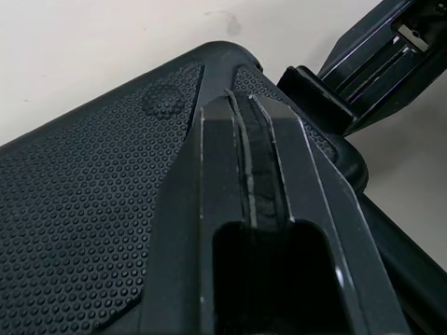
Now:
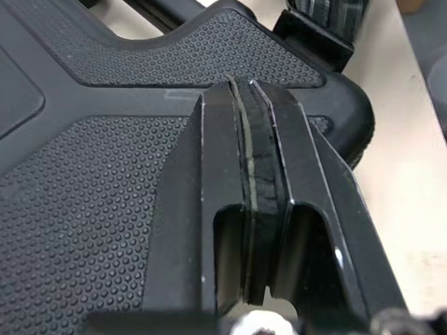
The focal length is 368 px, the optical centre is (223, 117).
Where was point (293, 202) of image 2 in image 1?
on the gripper
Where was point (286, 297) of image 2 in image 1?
on the gripper
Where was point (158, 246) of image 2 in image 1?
on the gripper
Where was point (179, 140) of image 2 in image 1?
on the gripper
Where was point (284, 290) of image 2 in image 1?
on the gripper
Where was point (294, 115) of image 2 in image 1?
on the gripper
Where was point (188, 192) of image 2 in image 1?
on the gripper
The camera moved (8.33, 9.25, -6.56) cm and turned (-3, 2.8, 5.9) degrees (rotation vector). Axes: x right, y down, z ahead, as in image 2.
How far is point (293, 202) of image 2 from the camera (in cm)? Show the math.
Same point in image 1: it moves with the camera, so can't triangulate
Depth ≈ 5.8 cm
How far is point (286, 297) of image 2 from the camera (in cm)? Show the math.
Same point in image 1: it moves with the camera, so can't triangulate
Depth ≈ 6.5 cm
